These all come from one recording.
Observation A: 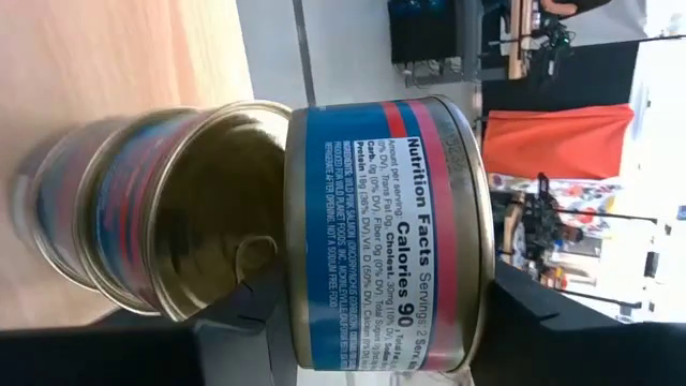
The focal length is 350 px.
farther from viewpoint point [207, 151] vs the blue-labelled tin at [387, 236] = point [207, 151]
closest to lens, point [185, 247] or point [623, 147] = point [185, 247]
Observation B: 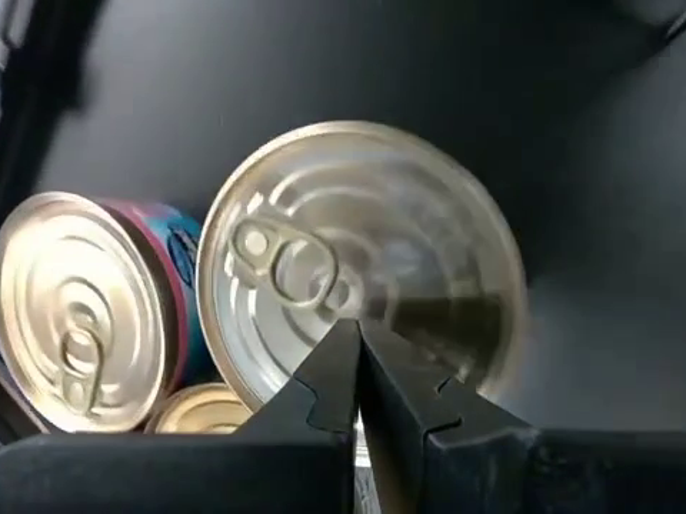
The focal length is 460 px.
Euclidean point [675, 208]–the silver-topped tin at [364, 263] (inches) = 3.3
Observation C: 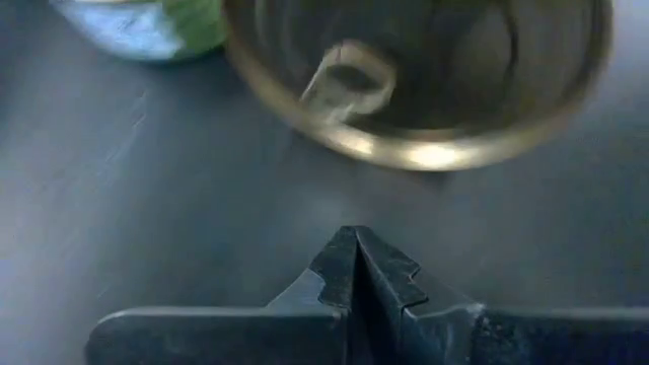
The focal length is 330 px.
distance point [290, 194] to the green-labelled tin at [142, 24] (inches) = 3.0
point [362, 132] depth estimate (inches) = 4.5
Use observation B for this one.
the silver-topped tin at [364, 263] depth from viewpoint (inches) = 4.3
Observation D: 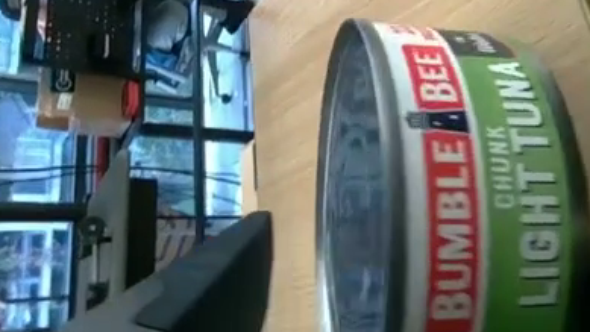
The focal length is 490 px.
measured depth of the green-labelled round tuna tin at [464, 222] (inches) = 2.7
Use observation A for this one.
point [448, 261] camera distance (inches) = 2.9
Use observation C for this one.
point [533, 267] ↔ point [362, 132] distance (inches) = 2.8
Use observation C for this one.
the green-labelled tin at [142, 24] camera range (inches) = 4.3
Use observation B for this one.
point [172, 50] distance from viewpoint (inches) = 7.1
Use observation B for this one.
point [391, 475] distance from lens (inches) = 3.0
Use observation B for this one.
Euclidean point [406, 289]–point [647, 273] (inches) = 2.8
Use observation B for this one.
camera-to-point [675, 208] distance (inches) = 4.9
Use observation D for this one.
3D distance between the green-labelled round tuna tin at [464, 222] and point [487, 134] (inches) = 0.6
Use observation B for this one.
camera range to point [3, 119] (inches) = 7.8
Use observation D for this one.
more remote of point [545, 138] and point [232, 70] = point [232, 70]
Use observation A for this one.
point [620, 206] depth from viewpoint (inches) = 148.9
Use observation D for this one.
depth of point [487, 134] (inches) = 2.8
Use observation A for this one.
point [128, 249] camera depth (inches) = 4.3
